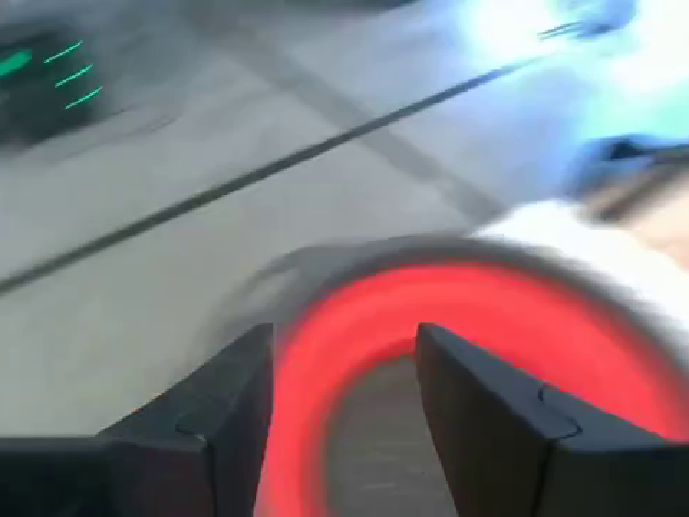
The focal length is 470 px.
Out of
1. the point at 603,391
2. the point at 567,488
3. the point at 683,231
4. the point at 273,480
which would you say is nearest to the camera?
the point at 567,488

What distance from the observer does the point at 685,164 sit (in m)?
0.61

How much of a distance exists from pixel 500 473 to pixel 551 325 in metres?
0.27

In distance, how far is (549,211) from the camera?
39.5 cm

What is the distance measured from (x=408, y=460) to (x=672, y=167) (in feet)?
1.83

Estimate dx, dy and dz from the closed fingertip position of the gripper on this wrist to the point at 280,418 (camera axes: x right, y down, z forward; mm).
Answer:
(-39, 71, 153)

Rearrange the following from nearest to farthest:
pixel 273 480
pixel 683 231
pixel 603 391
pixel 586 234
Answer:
pixel 273 480 → pixel 603 391 → pixel 586 234 → pixel 683 231

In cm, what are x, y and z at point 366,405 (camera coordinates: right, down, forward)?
(1.3, 8.8, 27.8)

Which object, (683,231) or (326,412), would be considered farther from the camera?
(683,231)

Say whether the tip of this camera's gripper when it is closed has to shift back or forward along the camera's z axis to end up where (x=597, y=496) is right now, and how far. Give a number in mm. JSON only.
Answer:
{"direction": "back", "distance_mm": 58}

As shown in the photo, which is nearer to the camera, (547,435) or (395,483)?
(547,435)

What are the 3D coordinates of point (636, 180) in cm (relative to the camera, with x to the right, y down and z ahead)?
(36.0, -9.7, 60.1)

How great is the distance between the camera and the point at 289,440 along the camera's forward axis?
260 millimetres

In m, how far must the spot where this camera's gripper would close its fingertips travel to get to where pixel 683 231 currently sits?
0.59

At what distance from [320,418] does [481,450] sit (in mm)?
208

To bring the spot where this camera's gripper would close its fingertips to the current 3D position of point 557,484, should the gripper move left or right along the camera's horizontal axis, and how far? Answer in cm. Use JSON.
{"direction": "right", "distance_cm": 2.4}

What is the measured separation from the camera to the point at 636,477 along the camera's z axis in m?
0.05

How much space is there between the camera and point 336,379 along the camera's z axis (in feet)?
0.94

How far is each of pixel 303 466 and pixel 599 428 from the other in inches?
8.69

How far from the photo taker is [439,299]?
1.056 feet

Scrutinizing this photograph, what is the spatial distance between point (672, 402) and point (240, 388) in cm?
30.0

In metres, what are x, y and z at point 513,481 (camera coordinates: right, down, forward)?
(0.024, 0.032, 0.068)

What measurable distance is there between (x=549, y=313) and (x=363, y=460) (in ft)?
0.52

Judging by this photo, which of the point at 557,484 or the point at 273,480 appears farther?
the point at 273,480

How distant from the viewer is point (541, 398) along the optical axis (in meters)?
0.07

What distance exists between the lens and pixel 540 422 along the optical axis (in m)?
0.06

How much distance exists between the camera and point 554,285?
33.0 cm
